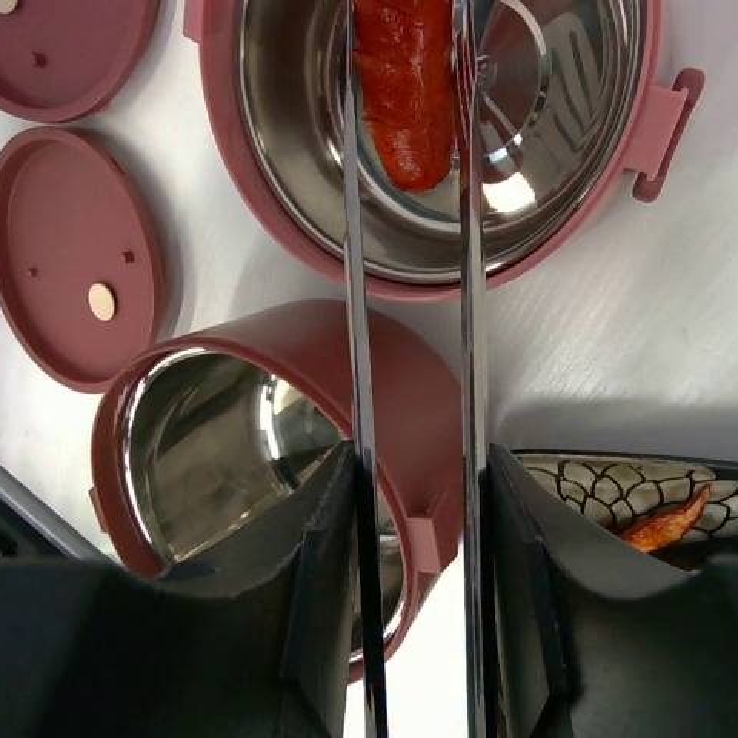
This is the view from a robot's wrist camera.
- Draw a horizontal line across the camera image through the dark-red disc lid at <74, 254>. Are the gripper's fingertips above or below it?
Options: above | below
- below
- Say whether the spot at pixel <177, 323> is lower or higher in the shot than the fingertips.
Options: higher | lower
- higher
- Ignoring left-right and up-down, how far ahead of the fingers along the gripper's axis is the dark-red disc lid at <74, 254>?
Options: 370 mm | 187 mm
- 187 mm
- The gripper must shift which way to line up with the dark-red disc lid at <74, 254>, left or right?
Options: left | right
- left
